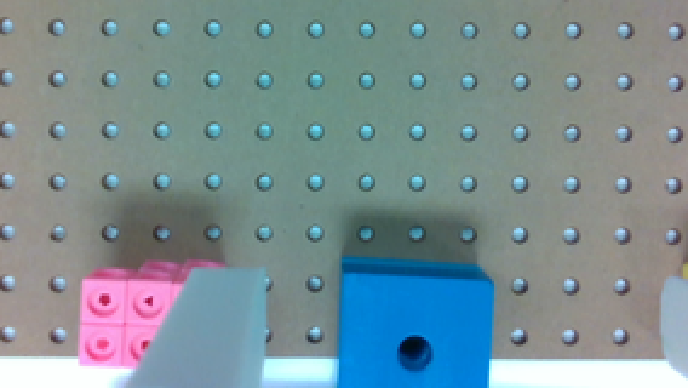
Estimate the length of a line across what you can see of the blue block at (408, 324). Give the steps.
Real span: about 6.7 cm
Edges: (339, 323), (491, 327)
Span in the image = sqrt((491 - 339)^2 + (327 - 323)^2) = 152 px
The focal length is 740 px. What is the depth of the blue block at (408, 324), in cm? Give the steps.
Distance from the camera = focal length * real span / span in the image = 740 * 6.7 / 152 = 32.6 cm
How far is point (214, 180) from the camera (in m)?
0.361
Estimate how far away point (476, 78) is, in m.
0.360
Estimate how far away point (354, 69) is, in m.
0.359
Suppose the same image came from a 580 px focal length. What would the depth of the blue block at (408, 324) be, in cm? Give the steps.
Distance from the camera = focal length * real span / span in the image = 580 * 6.7 / 152 = 25.6 cm
